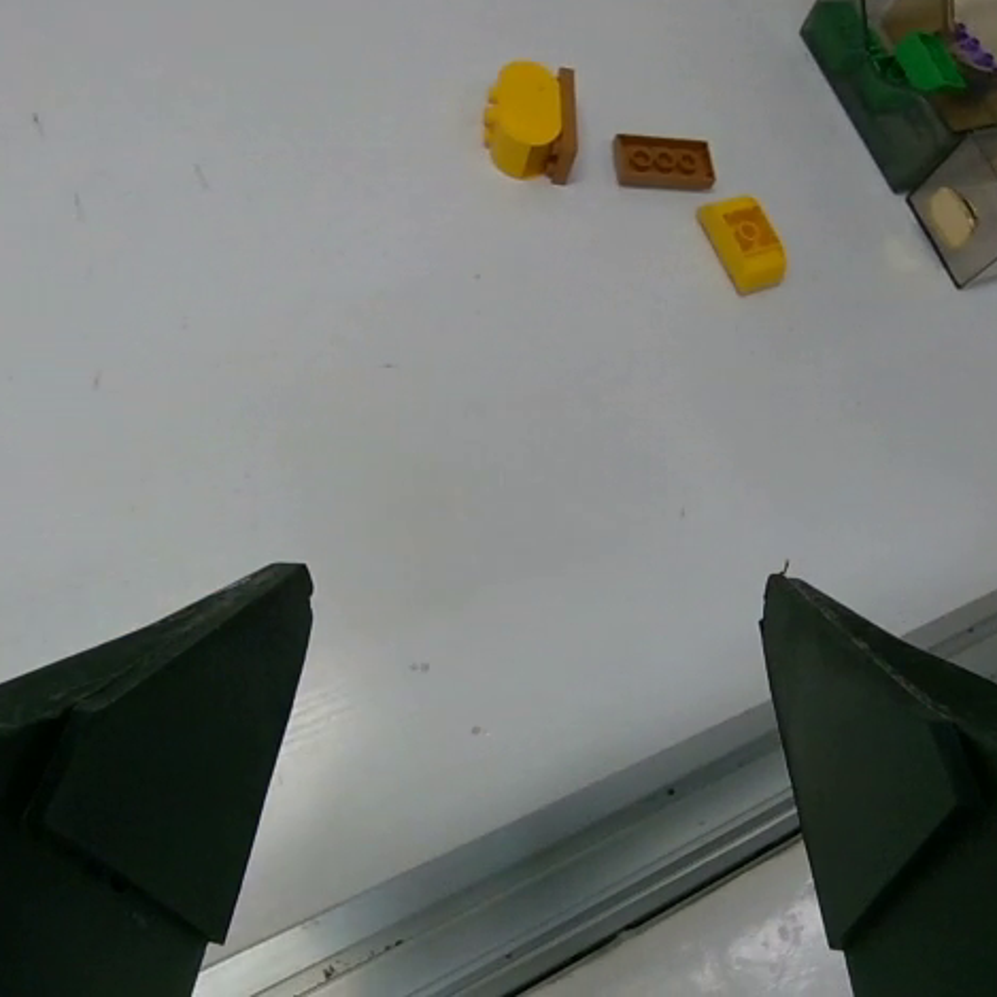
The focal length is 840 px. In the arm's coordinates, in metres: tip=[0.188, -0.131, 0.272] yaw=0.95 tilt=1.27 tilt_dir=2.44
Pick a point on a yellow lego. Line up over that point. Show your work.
Yellow lego: pixel (742, 237)
Where the gripper would land: (407, 731)
Offset right in the picture ≈ 0.178 m
Offset up in the picture ≈ 0.294 m
Picture right, in the arm's axes = (cos(yaw), sin(yaw)) = (cos(0.95), sin(0.95)) = (0.582, 0.813)
Picture up, in the arm's axes = (-sin(yaw), cos(yaw)) = (-0.813, 0.582)
Move = offset right × picture right + offset up × picture up = 0.178 × (0.582, 0.813) + 0.294 × (-0.813, 0.582) = (-0.135, 0.316) m
New position = tip + move = (0.188, -0.131) + (-0.135, 0.316) = (0.053, 0.185) m
Distance to move = √((-0.135)² + 0.316²) = 0.344 m
Lined up before moving (within 0.02 m)? 0.344 ≥ 0.02, so no
